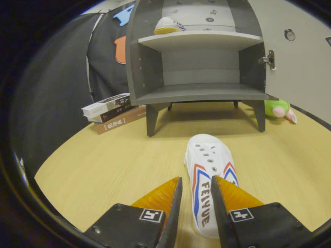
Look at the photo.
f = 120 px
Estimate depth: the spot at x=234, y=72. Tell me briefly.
Estimated at 450 millimeters.
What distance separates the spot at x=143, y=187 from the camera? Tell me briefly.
The depth is 195 millimeters.
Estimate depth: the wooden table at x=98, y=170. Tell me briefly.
248 millimeters or so.
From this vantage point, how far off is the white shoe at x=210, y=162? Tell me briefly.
175 millimeters, roughly.
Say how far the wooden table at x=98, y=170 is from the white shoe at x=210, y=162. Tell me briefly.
They're about 255 millimeters apart.
